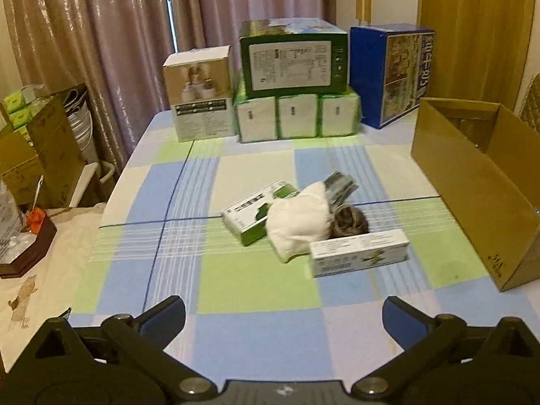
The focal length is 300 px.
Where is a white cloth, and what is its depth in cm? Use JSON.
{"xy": [297, 221], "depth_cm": 38.6}
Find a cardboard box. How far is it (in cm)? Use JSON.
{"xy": [528, 212], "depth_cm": 26.5}
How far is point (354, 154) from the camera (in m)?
0.57
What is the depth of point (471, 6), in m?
0.59
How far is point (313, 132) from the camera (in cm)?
61.2
